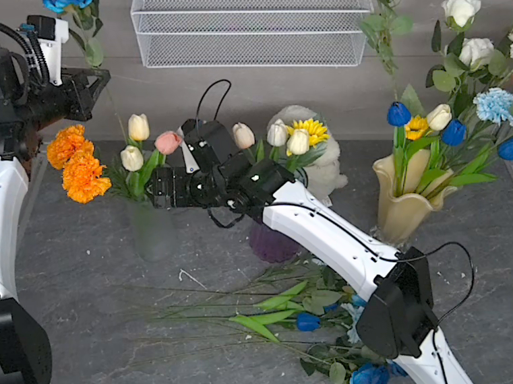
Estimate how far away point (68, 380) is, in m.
0.865
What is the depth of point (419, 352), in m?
0.620
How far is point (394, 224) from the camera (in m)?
0.918
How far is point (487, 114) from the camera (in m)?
0.738
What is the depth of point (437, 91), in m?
0.835
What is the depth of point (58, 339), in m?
0.909
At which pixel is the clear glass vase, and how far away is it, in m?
(156, 232), 1.044 m
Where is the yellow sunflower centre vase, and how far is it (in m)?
(318, 133), 0.851 m
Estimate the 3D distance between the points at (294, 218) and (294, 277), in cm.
36.7
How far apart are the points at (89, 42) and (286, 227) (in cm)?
40.0
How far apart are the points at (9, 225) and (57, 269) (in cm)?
51.7
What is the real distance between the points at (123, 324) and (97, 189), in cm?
33.7
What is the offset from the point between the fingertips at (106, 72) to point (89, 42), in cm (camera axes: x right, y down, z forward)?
-1.3, -3.6, -4.3
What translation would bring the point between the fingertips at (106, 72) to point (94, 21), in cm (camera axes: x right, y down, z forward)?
-0.5, -6.3, -5.2
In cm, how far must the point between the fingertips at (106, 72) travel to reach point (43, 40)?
12.8
